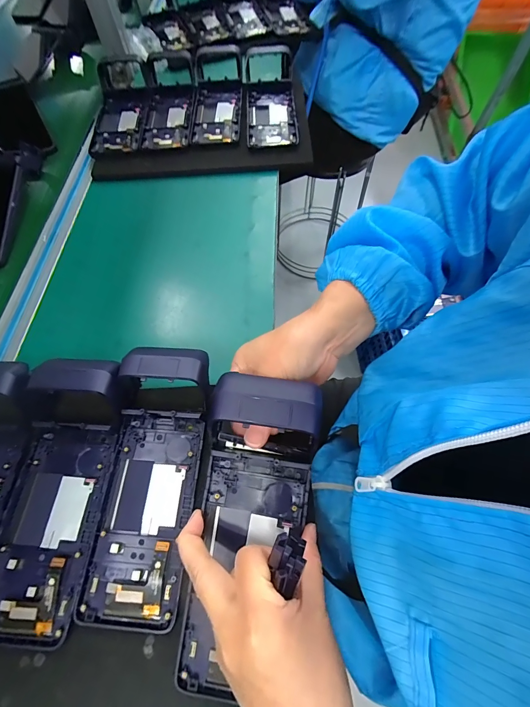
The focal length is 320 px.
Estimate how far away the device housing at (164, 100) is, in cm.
54.8
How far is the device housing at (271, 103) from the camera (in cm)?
52.5
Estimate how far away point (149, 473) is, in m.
0.25
